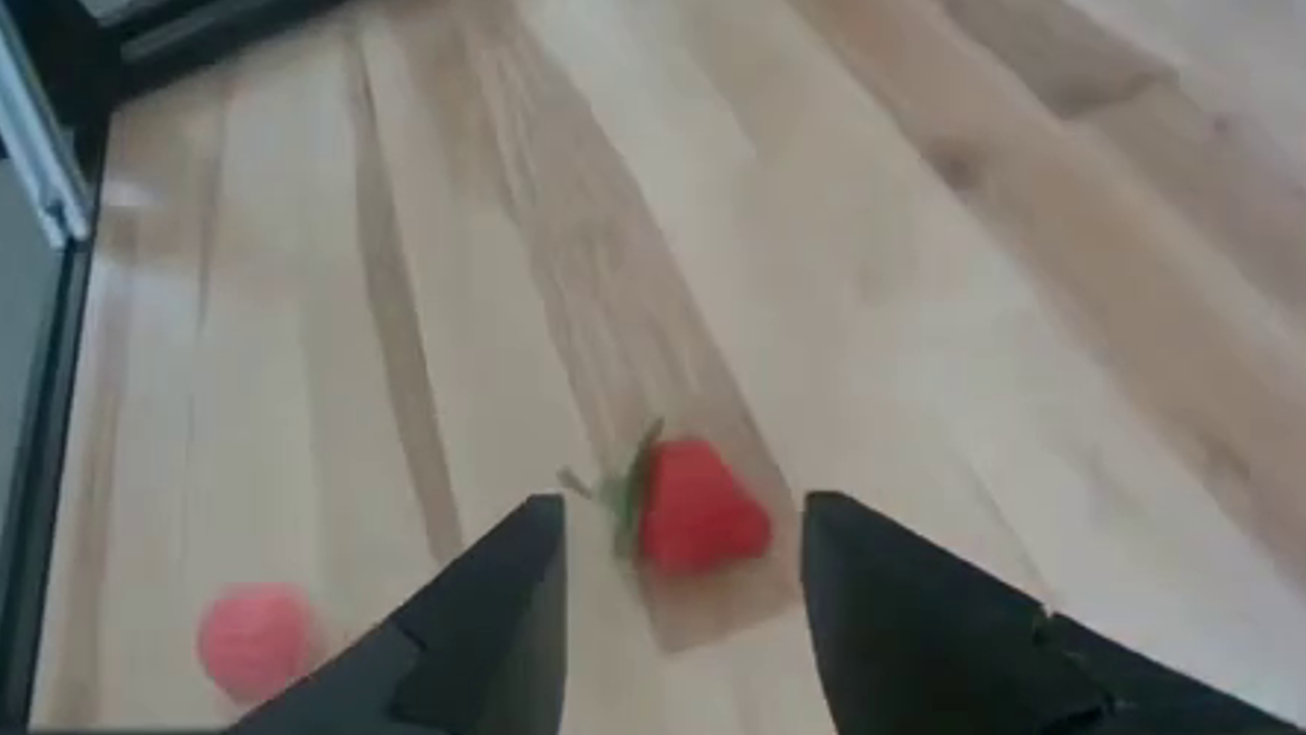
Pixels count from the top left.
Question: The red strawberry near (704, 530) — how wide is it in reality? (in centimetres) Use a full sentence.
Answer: A grasp on the red strawberry near (704, 530) requires a jaw opening of about 3.1 centimetres.

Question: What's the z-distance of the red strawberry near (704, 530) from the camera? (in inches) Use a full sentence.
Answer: The camera sees the red strawberry near (704, 530) at a depth of 9.2 inches.

